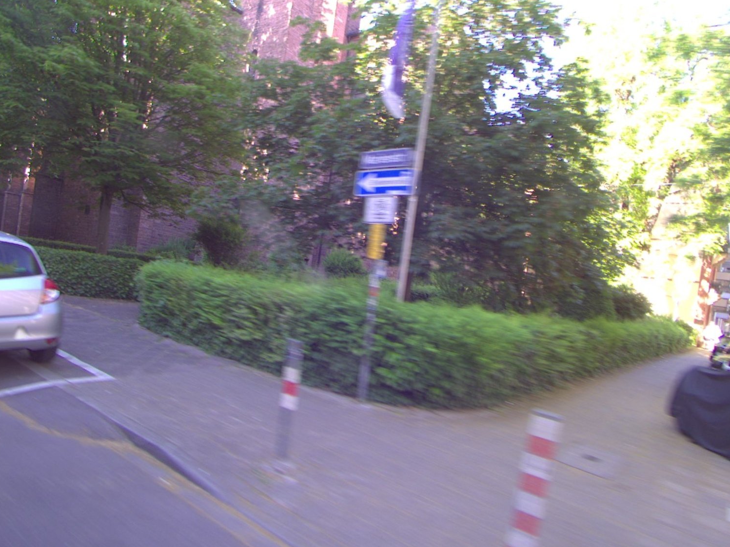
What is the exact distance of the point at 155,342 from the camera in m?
7.98

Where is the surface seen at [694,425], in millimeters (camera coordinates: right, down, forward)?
(4345, 1935, 6210)

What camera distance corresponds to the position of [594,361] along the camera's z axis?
1071 cm

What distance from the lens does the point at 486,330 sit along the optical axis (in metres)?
5.92

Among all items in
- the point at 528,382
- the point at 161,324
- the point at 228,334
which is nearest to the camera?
the point at 228,334

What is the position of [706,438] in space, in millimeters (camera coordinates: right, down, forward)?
(4370, 2023, 6015)

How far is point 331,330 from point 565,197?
7.13m

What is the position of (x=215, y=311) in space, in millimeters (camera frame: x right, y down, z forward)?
(-2230, 550, 7231)

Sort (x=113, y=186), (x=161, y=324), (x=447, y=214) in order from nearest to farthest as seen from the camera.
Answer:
(x=161, y=324) < (x=447, y=214) < (x=113, y=186)

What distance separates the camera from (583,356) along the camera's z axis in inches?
389

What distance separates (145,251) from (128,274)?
552 inches

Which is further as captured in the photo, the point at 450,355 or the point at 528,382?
the point at 528,382

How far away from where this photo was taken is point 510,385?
21.2 ft

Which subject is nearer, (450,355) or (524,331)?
(450,355)

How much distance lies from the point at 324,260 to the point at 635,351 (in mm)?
19140

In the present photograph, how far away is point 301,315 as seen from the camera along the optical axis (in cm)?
622

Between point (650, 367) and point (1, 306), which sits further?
point (650, 367)

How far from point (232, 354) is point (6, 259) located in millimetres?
3088

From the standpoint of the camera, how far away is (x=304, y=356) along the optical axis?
6.06 m

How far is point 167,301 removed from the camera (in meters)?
8.10

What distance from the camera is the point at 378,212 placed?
222 inches

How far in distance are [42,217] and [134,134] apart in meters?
23.5

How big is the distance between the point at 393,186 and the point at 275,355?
110 inches
